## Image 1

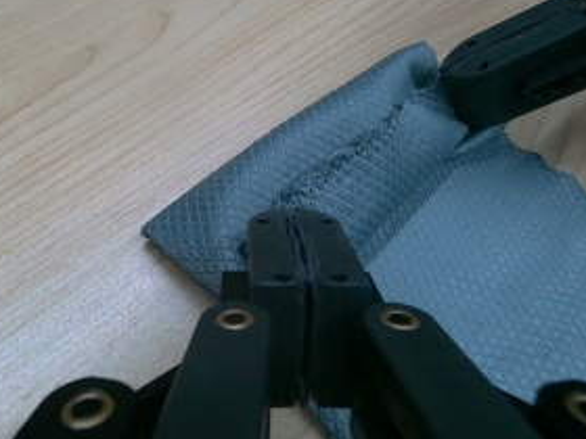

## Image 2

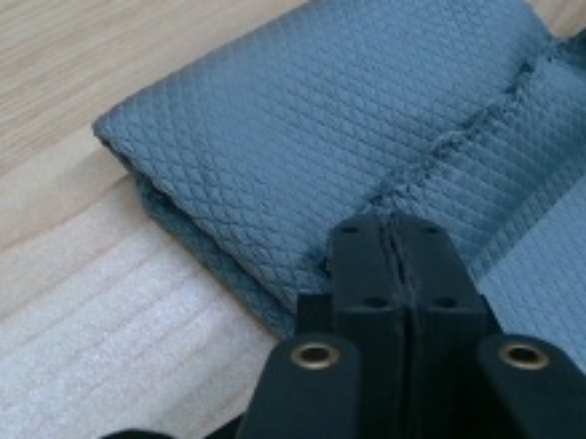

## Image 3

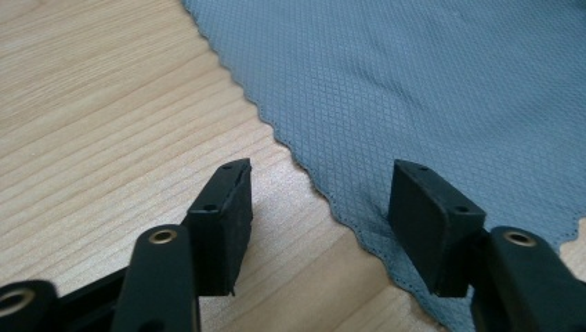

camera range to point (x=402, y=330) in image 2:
8 cm
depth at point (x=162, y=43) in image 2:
16 cm
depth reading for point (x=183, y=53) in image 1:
17 cm
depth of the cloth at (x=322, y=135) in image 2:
11 cm
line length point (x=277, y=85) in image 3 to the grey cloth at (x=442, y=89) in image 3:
8 cm
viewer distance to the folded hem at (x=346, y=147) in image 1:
12 cm
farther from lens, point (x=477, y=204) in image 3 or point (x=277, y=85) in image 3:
Point (x=277, y=85) in image 3
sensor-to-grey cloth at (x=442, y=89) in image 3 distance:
14 cm
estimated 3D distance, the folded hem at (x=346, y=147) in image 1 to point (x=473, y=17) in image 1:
13 cm
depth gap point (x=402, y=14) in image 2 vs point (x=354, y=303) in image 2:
5 cm
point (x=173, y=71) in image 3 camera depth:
15 cm
